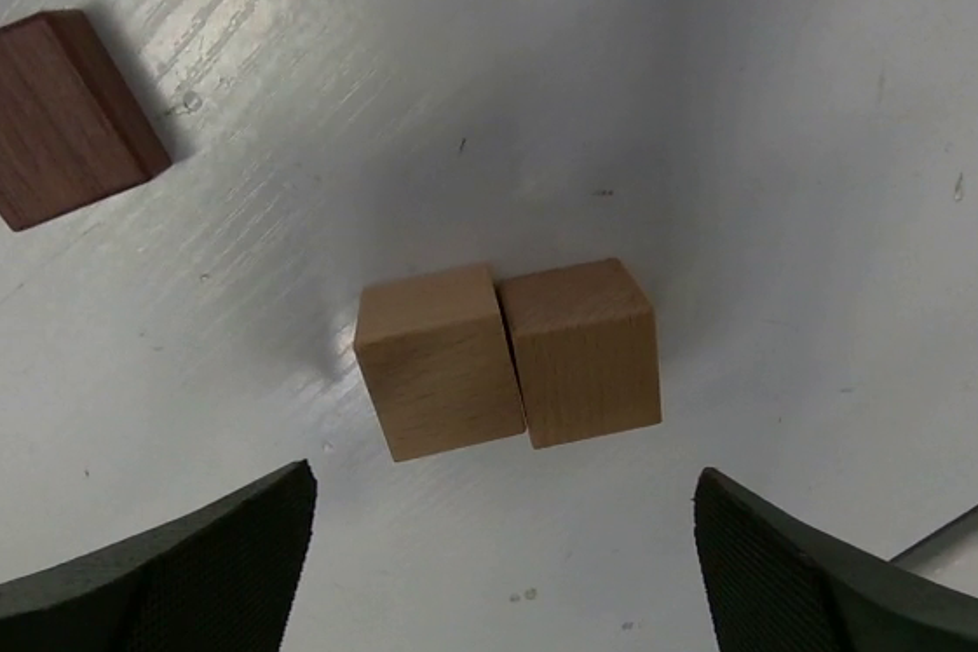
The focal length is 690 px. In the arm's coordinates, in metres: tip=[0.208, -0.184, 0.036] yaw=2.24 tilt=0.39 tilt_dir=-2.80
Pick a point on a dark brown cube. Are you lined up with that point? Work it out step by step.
Dark brown cube: pixel (63, 136)
Going straight down, the gripper lands at: (490, 403)
Error right in the image ≈ -0.076 m
Error up in the image ≈ 0.070 m
Image right, in the arm's axes = (cos(yaw), sin(yaw)) = (cos(2.24), sin(2.24)) = (-0.620, 0.784)
Image up, in the arm's axes = (-sin(yaw), cos(yaw)) = (-0.784, -0.620)
Move = error right × image right + error up × image up = -0.076 × (-0.620, 0.784) + 0.070 × (-0.784, -0.620) = (-0.008, -0.103) m
Goal = tip + move = (0.208, -0.184) + (-0.008, -0.103) = (0.200, -0.287) m
Distance to move = √((-0.008)² + (-0.103)²) = 0.103 m
Lined up (within 0.02 m)? 0.103 ≥ 0.02, so no
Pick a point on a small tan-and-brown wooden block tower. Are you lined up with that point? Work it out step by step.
Small tan-and-brown wooden block tower: pixel (431, 337)
Going straight down, the gripper lands at: (490, 403)
Error right in the image ≈ -0.013 m
Error up in the image ≈ 0.033 m
Image right, in the arm's axes = (cos(yaw), sin(yaw)) = (cos(2.24), sin(2.24)) = (-0.620, 0.784)
Image up, in the arm's axes = (-sin(yaw), cos(yaw)) = (-0.784, -0.620)
Move = error right × image right + error up × image up = -0.013 × (-0.620, 0.784) + 0.033 × (-0.784, -0.620) = (-0.018, -0.031) m
Goal = tip + move = (0.208, -0.184) + (-0.018, -0.031) = (0.190, -0.215) m
Distance to move = √((-0.018)² + (-0.031)²) = 0.036 m
Lined up (within 0.02 m)? 0.036 ≥ 0.02, so no
